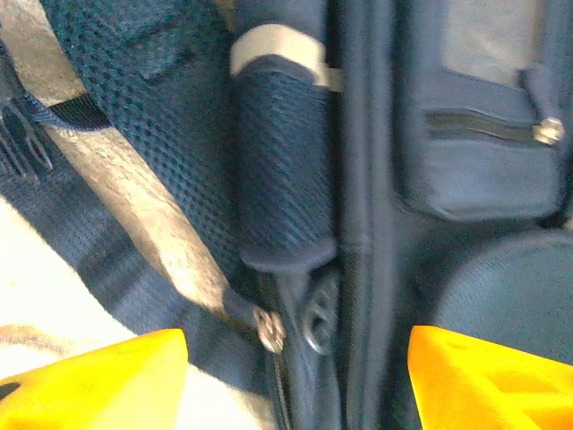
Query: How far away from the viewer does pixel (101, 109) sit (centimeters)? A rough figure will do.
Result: 13 cm.
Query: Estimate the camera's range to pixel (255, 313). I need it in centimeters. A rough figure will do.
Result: Its depth is about 14 cm.
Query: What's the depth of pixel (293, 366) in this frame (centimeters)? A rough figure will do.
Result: 14 cm, roughly.
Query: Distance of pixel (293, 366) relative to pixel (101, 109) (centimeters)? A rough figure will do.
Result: Roughly 12 cm in a straight line.
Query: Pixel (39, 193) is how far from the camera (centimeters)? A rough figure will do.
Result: It's about 12 cm away.
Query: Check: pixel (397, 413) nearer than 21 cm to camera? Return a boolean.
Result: True
